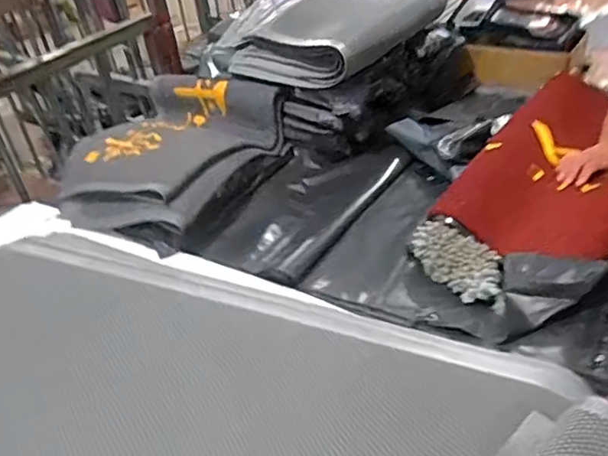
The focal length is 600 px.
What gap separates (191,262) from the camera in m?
1.116

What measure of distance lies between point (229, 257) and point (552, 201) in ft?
2.036

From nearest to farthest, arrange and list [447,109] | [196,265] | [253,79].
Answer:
[196,265] → [253,79] → [447,109]

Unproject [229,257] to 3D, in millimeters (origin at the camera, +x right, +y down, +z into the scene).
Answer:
(-141, 56, 1140)

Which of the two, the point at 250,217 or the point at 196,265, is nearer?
the point at 196,265

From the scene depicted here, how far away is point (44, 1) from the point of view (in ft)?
7.273

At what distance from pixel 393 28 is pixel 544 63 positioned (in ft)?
1.370

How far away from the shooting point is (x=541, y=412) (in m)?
0.714

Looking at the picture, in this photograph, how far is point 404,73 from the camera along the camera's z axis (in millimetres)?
1427

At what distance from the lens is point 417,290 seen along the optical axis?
1.014 metres

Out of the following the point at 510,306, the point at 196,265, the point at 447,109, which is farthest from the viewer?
the point at 447,109

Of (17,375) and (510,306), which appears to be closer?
(510,306)

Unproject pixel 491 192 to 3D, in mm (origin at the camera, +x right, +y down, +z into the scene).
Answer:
(360, -68, 1143)

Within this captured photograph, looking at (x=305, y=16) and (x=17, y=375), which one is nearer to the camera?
(x=17, y=375)

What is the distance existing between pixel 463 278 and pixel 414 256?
0.350 feet

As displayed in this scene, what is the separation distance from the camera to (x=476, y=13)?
63.41 inches

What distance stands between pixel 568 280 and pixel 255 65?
86.6 centimetres

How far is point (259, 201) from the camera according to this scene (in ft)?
4.198

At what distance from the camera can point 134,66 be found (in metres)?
1.825

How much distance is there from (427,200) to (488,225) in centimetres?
16.0

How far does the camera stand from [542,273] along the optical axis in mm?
926

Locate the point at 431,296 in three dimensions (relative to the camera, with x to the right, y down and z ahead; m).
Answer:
(0.215, 0.115, 0.996)

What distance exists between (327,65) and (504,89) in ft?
1.751
